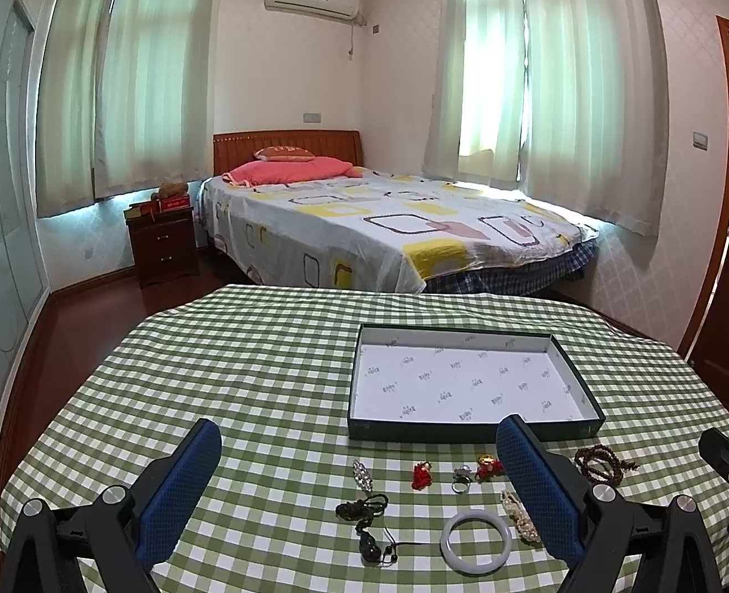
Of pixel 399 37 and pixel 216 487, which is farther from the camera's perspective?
pixel 399 37

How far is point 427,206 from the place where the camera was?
53.71 inches

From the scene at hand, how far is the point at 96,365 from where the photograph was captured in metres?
1.19

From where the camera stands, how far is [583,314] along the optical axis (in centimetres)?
71.5

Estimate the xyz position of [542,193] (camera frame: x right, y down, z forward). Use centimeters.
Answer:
(102.7, -61.7, 172.7)

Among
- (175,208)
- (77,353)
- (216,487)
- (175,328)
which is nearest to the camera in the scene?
(216,487)

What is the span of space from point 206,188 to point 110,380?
2038 millimetres

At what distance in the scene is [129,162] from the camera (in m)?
1.80

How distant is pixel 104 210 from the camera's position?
185.3 cm

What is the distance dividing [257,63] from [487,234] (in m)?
2.37

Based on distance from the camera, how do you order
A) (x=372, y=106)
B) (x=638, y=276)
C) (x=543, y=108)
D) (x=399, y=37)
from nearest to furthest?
(x=638, y=276), (x=543, y=108), (x=399, y=37), (x=372, y=106)

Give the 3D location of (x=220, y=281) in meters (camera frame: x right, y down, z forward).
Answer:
(-0.911, -0.109, 2.041)

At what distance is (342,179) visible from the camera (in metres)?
2.26

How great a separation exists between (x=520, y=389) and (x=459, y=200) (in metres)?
1.35

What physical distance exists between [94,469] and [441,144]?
8.068ft

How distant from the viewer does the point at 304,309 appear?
646mm

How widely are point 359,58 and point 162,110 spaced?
182.8 cm

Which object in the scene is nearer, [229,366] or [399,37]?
[229,366]

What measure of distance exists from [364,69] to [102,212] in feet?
8.23

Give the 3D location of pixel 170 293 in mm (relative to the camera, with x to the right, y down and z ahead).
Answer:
(-1200, -40, 1881)

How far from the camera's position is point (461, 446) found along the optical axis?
1.167 ft

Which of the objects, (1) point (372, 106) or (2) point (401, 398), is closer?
(2) point (401, 398)

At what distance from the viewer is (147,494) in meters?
0.07
